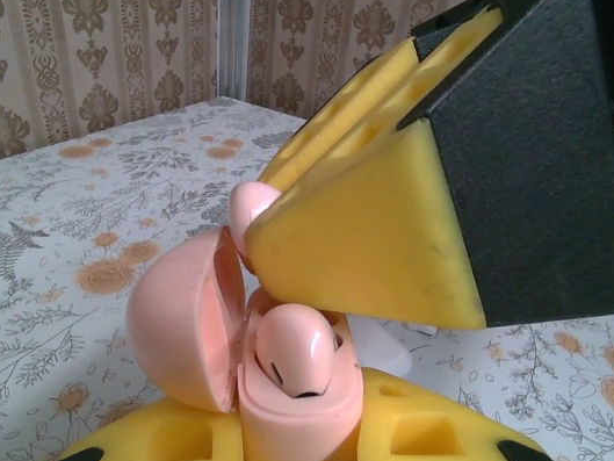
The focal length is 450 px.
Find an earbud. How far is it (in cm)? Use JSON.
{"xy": [295, 338], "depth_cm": 6.9}
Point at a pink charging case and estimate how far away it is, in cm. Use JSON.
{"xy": [192, 323], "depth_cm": 6.5}
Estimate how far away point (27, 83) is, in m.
0.544
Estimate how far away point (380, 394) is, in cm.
7.7
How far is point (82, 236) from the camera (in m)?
0.415
